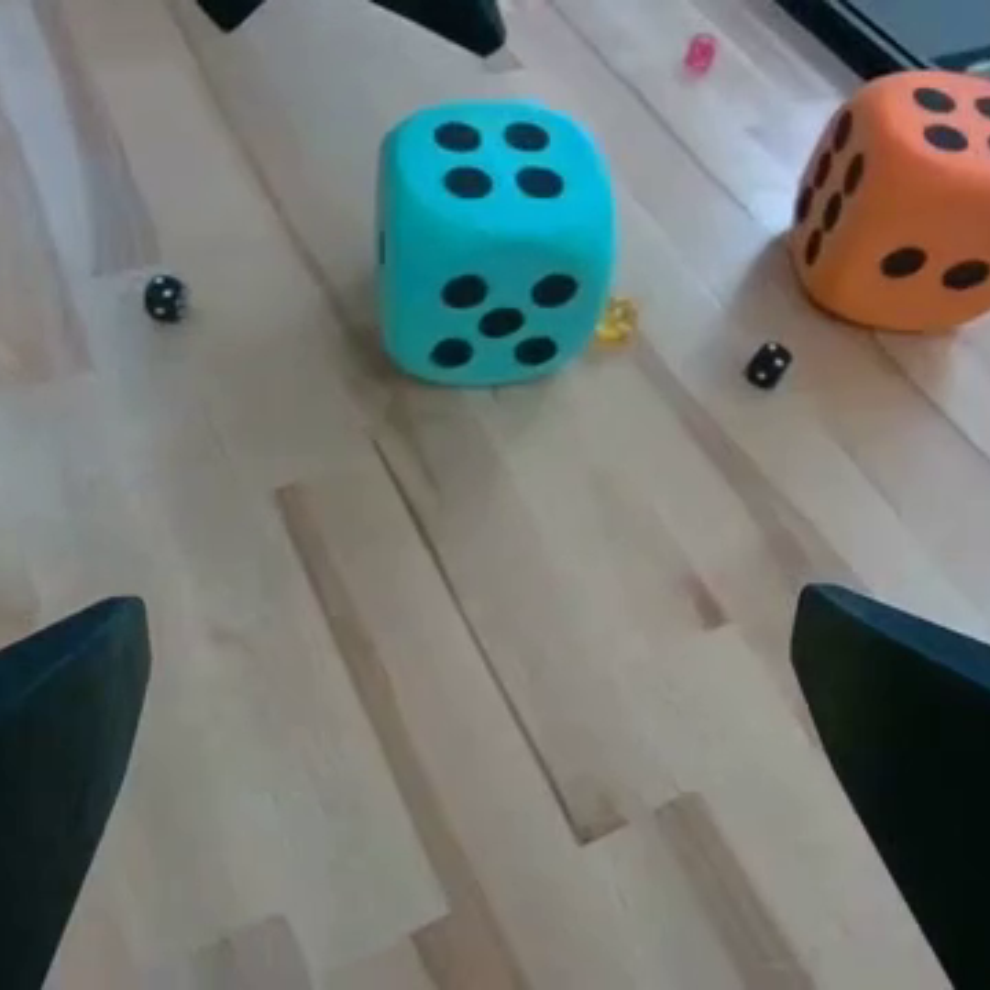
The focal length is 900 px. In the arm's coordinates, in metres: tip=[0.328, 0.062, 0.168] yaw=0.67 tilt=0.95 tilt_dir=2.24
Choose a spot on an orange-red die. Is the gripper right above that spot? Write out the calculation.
Orange-red die: pixel (930, 202)
Spot straight below the gripper: (438, 899)
Error right in the picture ~ 0.190 m
Error up in the picture ~ 0.238 m
Picture right, in the arm's axes = (cos(yaw), sin(yaw)) = (cos(0.67), sin(0.67)) = (0.784, 0.621)
Picture up, in the arm's axes = (-sin(yaw), cos(yaw)) = (-0.621, 0.784)
Move = error right * picture right + error up * picture up = 0.190 * (0.784, 0.621) + 0.238 * (-0.621, 0.784) = (0.001, 0.305) m
Target = tip + move = (0.328, 0.062) + (0.001, 0.305) = (0.329, 0.367) m
Length of the move = sqrt(0.001**2 + 0.305**2) = 0.305 m
Lined up (within 0.02 m)? 0.305 >= 0.02, so no
